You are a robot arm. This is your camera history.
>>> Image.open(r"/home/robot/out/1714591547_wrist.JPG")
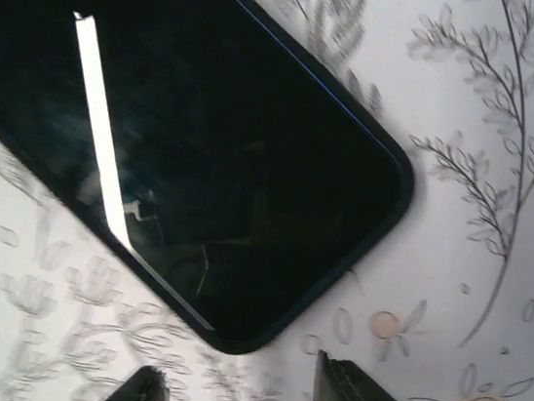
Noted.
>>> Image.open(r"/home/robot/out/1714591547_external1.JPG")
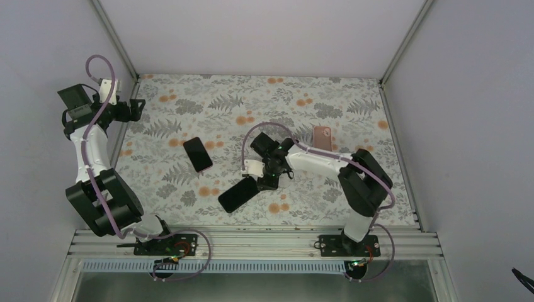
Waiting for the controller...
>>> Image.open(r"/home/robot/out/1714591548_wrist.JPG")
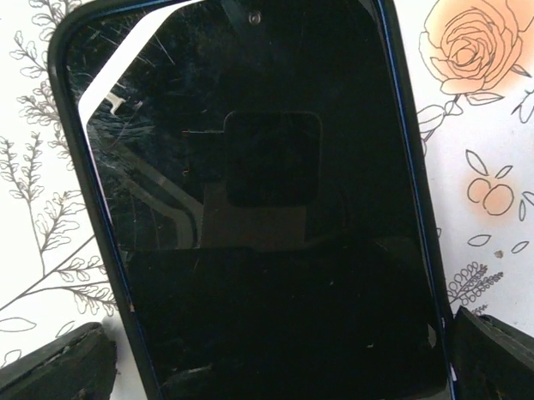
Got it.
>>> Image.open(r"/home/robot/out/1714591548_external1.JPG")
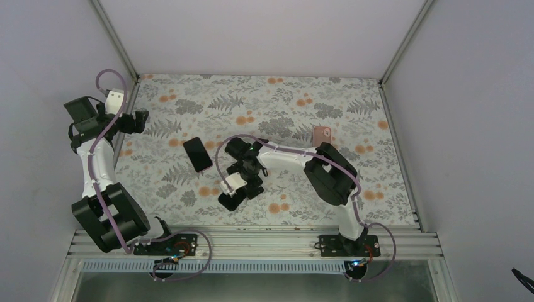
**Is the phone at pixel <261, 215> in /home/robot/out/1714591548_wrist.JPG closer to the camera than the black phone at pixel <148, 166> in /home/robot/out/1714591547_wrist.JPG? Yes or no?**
Yes

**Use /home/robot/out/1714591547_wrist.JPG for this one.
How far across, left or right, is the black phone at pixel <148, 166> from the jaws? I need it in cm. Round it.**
3 left

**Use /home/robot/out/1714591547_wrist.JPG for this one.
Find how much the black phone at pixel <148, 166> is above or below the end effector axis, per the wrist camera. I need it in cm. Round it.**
4 up

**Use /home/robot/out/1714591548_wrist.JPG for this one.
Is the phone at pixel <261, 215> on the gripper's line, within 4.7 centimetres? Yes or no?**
Yes

